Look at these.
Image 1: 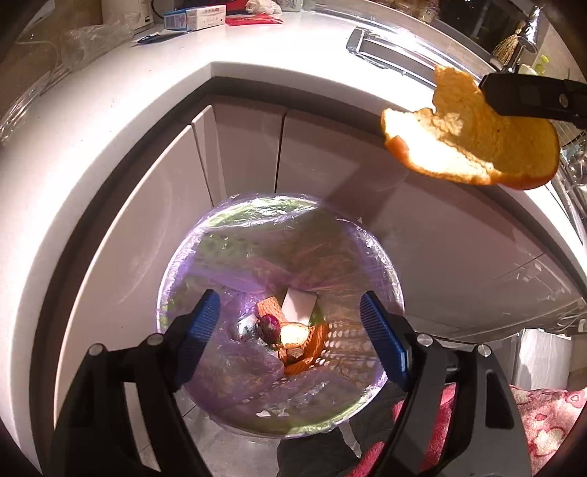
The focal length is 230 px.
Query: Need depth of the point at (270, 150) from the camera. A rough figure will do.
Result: 10 inches
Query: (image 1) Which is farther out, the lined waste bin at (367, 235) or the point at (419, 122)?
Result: the lined waste bin at (367, 235)
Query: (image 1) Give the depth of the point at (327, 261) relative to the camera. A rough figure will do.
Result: 13 inches
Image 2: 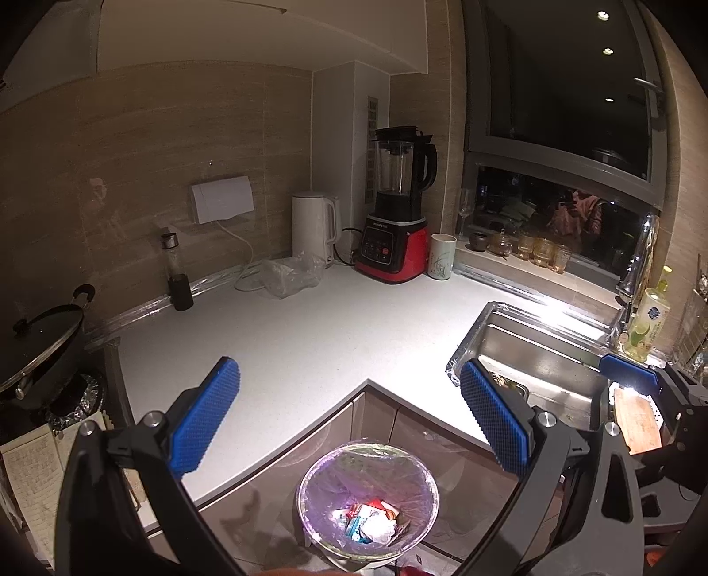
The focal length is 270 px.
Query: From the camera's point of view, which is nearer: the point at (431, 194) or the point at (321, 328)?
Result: the point at (321, 328)
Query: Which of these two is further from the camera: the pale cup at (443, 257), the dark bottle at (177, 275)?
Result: the pale cup
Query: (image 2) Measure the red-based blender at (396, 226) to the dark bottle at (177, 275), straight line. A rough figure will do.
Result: 26 inches
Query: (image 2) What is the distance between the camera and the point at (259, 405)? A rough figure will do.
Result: 17 inches
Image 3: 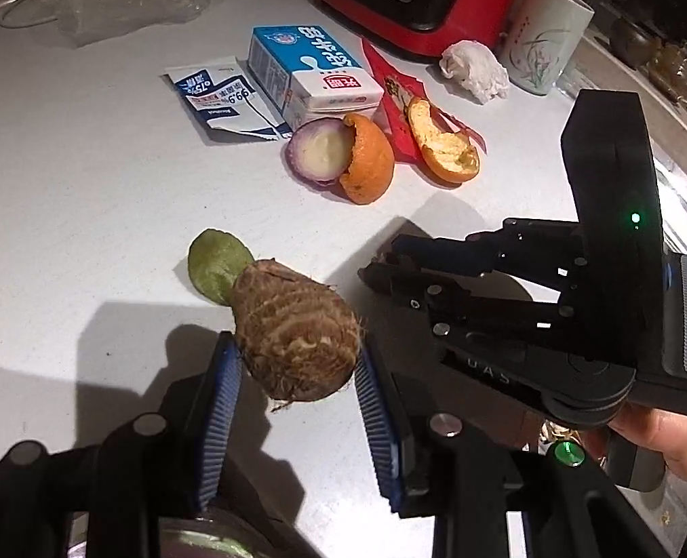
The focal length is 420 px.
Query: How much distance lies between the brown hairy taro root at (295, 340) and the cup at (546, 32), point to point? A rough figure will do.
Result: 19 inches
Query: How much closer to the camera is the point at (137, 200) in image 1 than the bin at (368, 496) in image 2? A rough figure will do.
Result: 16 inches
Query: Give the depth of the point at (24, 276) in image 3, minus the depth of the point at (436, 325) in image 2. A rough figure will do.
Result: -19 inches
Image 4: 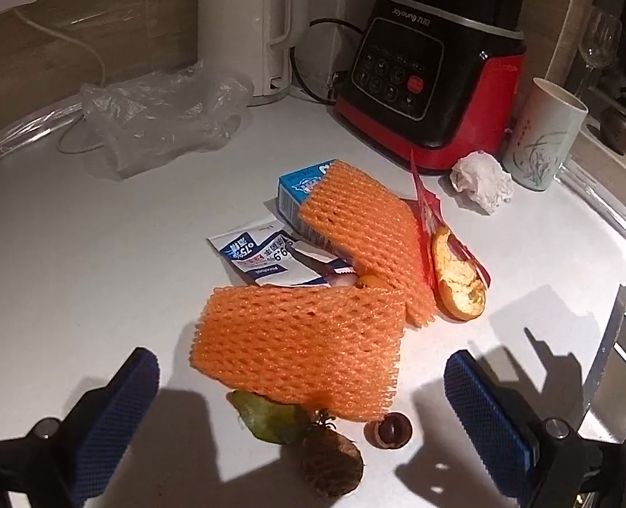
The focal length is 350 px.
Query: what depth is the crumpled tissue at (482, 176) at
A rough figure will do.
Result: 14 inches
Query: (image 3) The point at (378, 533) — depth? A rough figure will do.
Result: 7 inches
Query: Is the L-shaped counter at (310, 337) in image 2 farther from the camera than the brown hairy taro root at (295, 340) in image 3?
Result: yes
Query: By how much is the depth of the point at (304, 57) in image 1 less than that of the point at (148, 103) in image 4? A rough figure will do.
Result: 6 inches
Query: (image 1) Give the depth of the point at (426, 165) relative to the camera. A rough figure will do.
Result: 3 inches
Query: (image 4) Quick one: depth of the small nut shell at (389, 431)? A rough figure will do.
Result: 8 inches
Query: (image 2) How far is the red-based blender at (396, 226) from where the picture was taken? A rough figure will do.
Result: 31 inches
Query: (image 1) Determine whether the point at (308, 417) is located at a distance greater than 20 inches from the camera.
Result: no
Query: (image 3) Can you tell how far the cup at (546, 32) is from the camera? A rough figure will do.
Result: 15 inches
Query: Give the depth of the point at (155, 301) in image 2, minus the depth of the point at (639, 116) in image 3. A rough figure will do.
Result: 22 inches
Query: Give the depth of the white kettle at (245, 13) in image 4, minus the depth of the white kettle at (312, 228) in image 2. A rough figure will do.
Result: -20 inches
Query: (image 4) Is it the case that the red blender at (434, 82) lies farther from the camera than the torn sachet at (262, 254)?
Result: yes
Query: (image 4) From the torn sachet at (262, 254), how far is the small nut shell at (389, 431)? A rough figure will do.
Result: 7 inches
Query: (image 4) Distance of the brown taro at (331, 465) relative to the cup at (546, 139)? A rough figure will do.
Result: 17 inches
